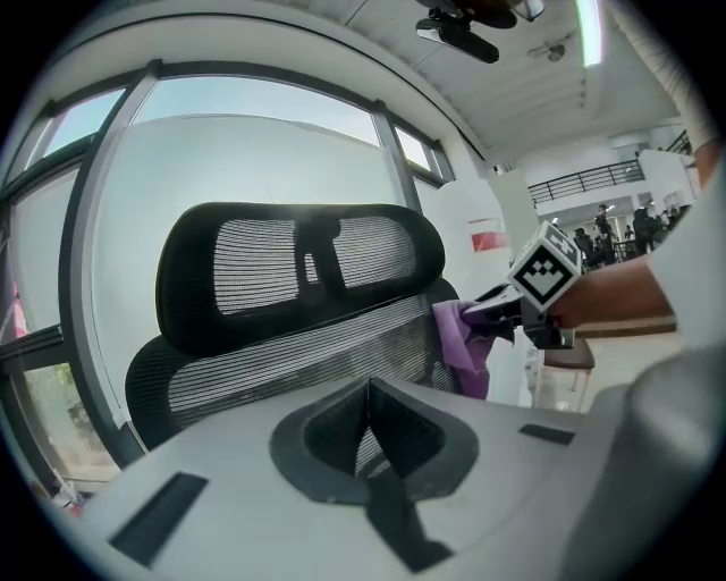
Can you tell if the spot at pixel (520, 309) is closer to the camera than the spot at pixel (456, 154)?

yes

Can you tell if the spot at pixel (436, 149) is closer to the camera than the headrest located at (301, 267)?

no

Can you tell if the spot at pixel (444, 340) is closer to the camera than the spot at pixel (294, 238)?

no

Can you tell if the spot at pixel (361, 157) is closer to the camera than the spot at pixel (243, 238)?

no

Roughly how far is the spot at pixel (456, 154) from the spot at pixel (436, 149) in the actual scene in m?

0.263 metres

how far apart the spot at pixel (361, 157) and the headrest located at (301, 267)
(Unit: m)

1.100 metres

